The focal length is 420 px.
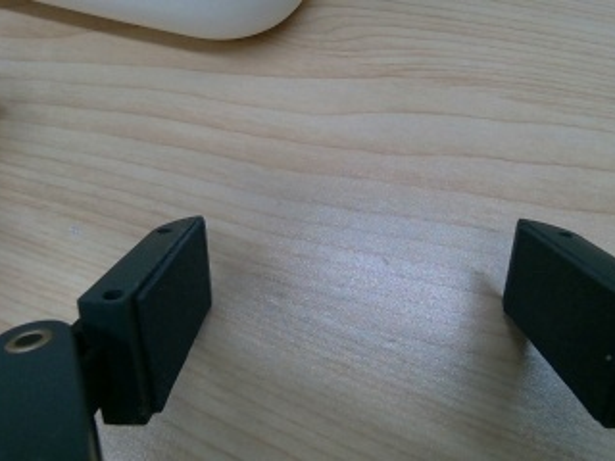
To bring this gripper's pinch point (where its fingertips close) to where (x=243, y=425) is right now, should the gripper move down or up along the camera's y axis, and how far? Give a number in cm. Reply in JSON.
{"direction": "down", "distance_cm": 3.5}

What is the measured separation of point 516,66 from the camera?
141 mm

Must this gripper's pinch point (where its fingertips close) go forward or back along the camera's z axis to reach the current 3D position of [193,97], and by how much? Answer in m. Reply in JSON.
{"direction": "forward", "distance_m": 0.023}

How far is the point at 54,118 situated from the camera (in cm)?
13.3

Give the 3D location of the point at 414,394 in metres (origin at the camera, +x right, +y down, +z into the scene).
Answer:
(0.024, 0.036, 0.091)

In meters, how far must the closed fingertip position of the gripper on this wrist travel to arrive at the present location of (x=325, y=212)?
0.014

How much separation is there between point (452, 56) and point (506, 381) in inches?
4.25

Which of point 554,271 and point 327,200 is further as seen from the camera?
point 327,200

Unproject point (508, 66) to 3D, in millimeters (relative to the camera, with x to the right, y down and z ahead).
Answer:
(69, -57, 141)

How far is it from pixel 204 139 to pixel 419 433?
9.8cm

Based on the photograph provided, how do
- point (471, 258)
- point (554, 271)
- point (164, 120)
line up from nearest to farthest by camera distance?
point (554, 271), point (471, 258), point (164, 120)

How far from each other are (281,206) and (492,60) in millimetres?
93

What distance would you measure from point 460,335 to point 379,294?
0.069 feet

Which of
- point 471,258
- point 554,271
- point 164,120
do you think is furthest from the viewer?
point 164,120

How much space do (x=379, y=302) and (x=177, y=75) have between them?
0.326 ft

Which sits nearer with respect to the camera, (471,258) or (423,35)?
(471,258)

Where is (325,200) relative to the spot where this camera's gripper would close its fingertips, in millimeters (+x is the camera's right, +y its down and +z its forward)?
(-8, -15, 4)

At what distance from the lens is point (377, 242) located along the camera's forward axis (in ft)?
0.359

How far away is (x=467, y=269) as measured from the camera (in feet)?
0.345

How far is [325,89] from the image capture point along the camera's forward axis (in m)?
0.136

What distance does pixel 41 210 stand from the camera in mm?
117

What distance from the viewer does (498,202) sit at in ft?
0.376

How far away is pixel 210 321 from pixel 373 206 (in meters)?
0.052

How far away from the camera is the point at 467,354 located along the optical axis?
3.74 inches

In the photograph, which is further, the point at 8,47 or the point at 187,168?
the point at 8,47

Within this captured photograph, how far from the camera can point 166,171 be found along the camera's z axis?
122mm

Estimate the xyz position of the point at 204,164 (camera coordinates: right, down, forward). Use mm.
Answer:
(-30, -19, 123)
